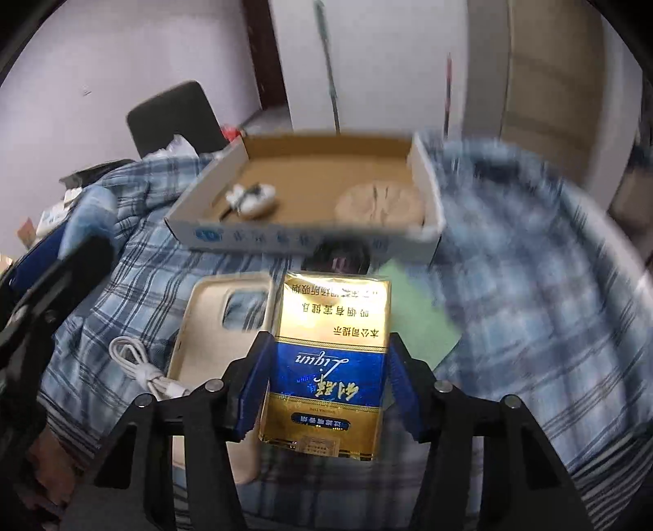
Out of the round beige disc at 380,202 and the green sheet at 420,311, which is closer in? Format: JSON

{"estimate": "green sheet"}

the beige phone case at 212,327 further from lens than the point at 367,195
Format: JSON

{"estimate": false}

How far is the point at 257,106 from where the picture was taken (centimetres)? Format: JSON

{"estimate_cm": 324.8}

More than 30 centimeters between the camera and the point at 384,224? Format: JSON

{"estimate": false}

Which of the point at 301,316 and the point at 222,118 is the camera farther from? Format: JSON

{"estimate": "point at 222,118"}

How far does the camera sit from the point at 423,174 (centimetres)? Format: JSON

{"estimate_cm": 22.2}

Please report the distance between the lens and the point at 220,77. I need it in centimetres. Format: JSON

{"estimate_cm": 216.7}

